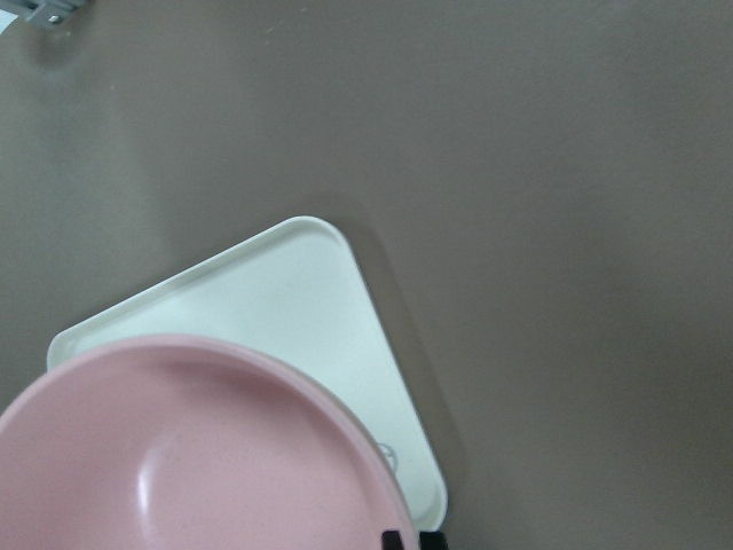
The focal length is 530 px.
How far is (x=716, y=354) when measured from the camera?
10.63 inches

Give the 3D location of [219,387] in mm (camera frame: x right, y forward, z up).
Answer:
(-58, 208, -45)

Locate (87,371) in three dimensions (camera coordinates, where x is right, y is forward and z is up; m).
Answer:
(-0.103, 0.195, -0.036)

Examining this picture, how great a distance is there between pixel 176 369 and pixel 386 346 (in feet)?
0.518

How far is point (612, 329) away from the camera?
0.945 ft

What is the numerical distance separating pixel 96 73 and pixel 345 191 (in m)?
0.238

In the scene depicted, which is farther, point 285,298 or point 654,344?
point 285,298

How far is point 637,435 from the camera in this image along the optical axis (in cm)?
28.8

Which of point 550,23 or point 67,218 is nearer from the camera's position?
point 550,23

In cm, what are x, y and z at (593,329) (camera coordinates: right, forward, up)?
(12.4, 29.2, -3.1)

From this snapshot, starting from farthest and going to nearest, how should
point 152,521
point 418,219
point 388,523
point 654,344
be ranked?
point 418,219
point 654,344
point 152,521
point 388,523

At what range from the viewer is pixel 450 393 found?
327 mm

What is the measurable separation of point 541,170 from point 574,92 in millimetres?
44

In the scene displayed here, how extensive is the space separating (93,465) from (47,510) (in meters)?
0.022

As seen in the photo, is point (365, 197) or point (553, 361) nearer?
point (553, 361)

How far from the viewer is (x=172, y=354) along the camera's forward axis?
20.0 centimetres

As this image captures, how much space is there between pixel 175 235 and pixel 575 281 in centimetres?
28.3

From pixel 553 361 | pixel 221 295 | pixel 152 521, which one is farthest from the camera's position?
pixel 221 295

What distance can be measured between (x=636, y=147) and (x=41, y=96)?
17.89 inches

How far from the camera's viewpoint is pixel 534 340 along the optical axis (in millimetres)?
304

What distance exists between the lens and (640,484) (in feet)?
0.949

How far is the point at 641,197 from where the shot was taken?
277mm

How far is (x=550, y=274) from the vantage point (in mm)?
298
